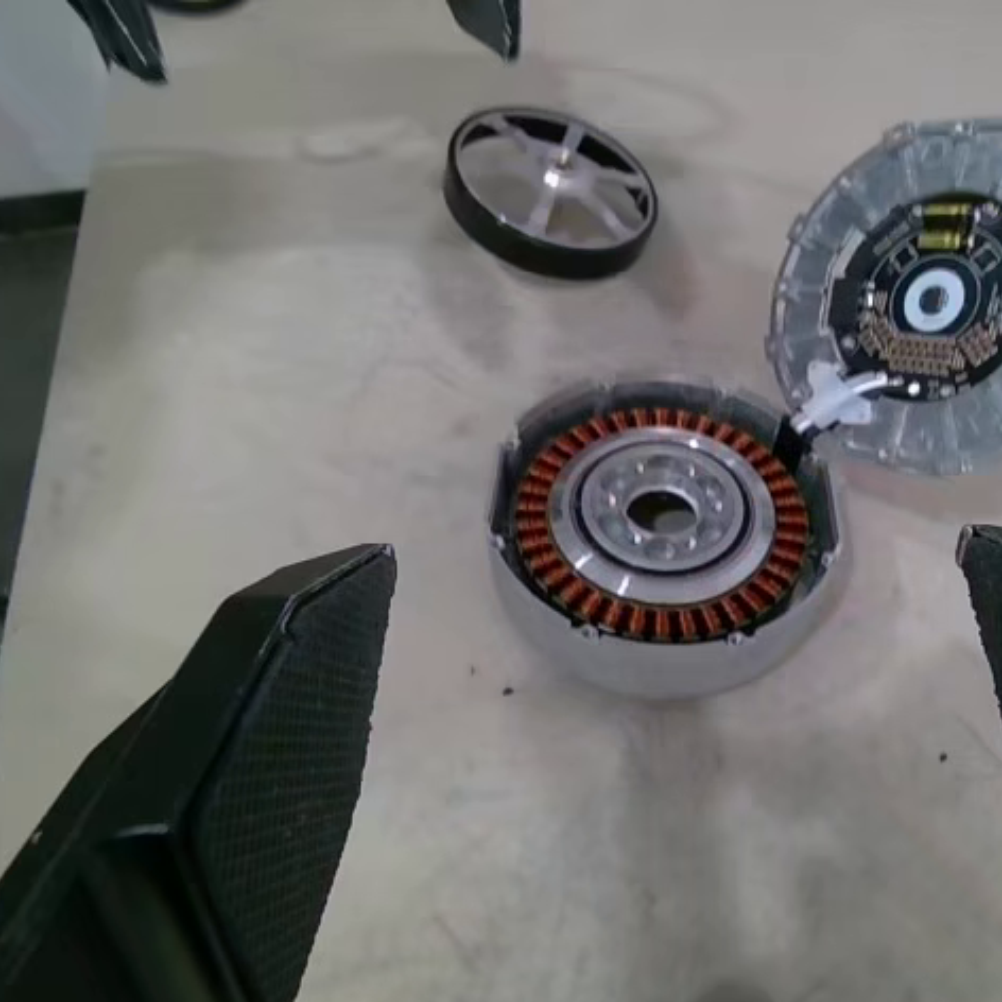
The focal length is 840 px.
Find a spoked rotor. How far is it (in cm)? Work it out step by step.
Location: (555, 192)
Edge pixels: (447, 167), (655, 219)
Span in pixels = sqrt((655 - 447)**2 + (219 - 167)**2) = 214 px
Real span ~ 8.1 cm
Distance from the camera = focal length * real span / span in pixels = 840 * 8.1 / 214 = 31.8 cm
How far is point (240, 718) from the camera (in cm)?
6.3
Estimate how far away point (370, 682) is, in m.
0.092
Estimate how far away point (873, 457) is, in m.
0.220
